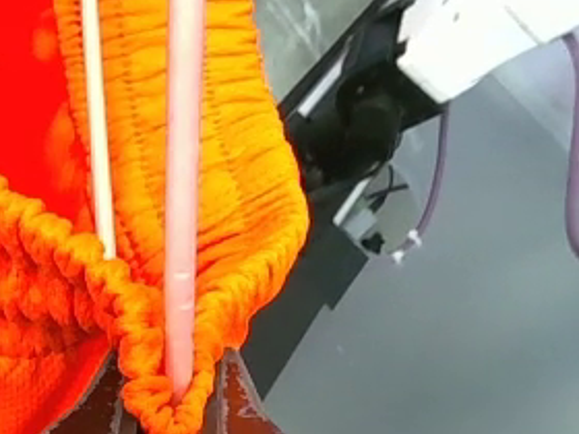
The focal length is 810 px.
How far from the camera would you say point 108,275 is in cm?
12.5

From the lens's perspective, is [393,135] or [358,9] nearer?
[393,135]

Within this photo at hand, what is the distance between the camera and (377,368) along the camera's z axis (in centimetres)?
64.2

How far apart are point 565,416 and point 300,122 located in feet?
1.150

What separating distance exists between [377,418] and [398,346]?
6.6 cm

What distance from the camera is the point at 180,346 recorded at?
12.0 centimetres

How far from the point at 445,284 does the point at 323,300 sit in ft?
0.450

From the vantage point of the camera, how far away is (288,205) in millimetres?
170

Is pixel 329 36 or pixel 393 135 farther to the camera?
pixel 329 36

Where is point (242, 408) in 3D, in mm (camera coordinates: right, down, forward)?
(-6, 26, 107)

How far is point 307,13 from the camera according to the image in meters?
0.770

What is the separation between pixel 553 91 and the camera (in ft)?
2.938

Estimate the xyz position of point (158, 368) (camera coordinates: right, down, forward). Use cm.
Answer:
(-2.0, 2.3, 12.1)

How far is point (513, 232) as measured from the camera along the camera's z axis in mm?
793

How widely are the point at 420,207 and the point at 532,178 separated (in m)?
0.168

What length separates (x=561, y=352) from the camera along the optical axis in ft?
2.496
